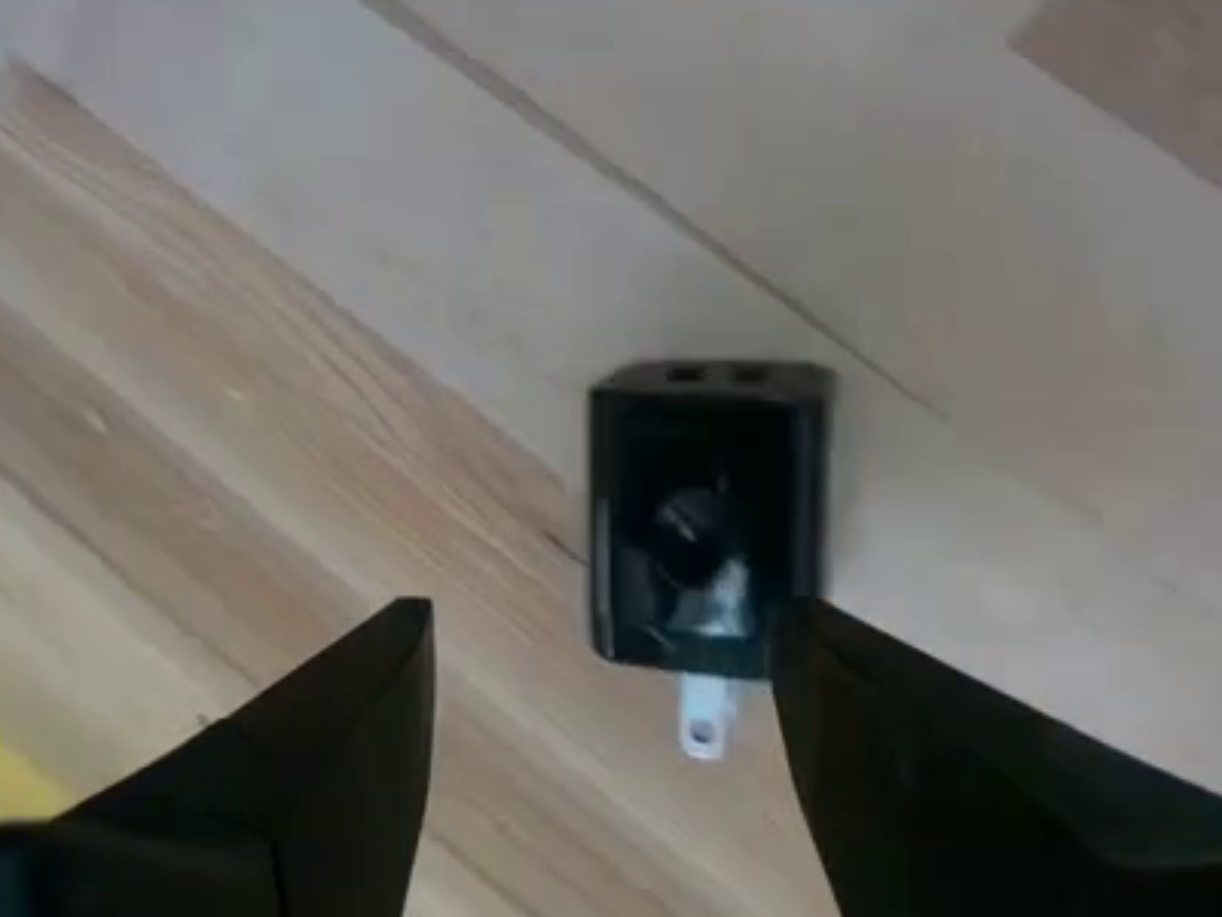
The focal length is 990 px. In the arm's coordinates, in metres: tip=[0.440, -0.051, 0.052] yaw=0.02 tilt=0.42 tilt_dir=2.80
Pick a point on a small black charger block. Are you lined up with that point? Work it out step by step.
Small black charger block: pixel (710, 429)
Where the gripper would land: (667, 584)
Gap right in the picture ≈ 0.005 m
Gap up in the picture ≈ 0.021 m
Picture right, in the arm's axes = (cos(yaw), sin(yaw)) = (cos(0.02), sin(0.02)) = (1.000, 0.020)
Picture up, in the arm's axes = (-sin(yaw), cos(yaw)) = (-0.020, 1.000)
Move = gap right × picture right + gap up × picture up = 0.005 × (1.000, 0.020) + 0.021 × (-0.020, 1.000) = (0.005, 0.021) m
Target = tip + move = (0.440, -0.051) + (0.005, 0.021) = (0.445, -0.030) m
Length of the move = √(0.005² + 0.021²) = 0.022 m
Lined up (within 0.02 m)? 0.022 ≥ 0.02, so no
